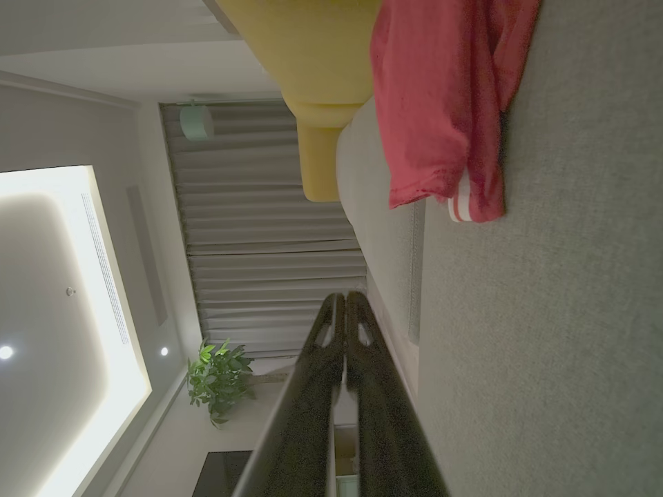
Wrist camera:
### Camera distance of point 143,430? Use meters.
3.1

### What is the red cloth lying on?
a grey fabric sofa

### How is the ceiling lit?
A bright recessed strip and small spotlights light the ceiling.

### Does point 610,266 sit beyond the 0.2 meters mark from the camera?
No.

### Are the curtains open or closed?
closed

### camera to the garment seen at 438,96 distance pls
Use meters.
0.2

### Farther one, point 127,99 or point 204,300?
point 204,300

